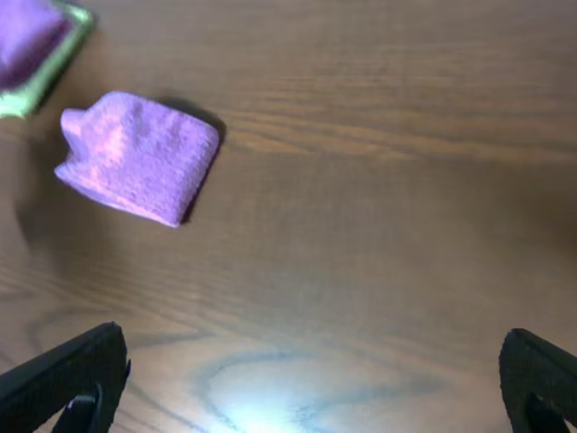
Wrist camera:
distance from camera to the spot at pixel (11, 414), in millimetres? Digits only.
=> 63
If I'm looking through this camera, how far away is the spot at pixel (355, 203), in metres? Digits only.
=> 0.346
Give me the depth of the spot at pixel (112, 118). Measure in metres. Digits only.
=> 0.390
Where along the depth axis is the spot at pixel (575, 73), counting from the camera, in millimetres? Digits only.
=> 318
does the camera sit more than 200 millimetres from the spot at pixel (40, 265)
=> Yes.
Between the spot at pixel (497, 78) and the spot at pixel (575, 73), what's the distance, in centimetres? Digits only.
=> 6.2
